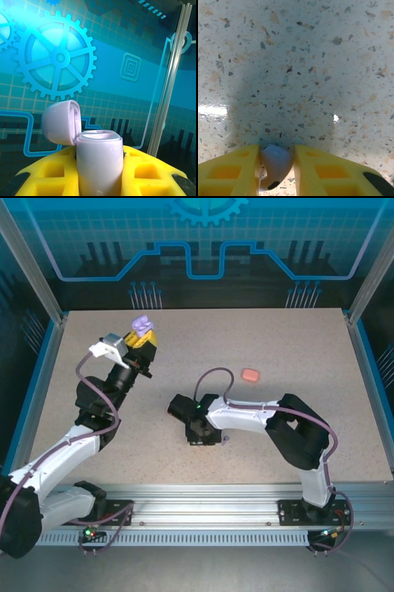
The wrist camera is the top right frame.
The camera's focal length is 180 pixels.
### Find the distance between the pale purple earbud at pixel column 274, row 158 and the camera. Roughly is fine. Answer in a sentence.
Seen from the camera, the pale purple earbud at pixel column 274, row 158 lies at a depth of 8 centimetres.

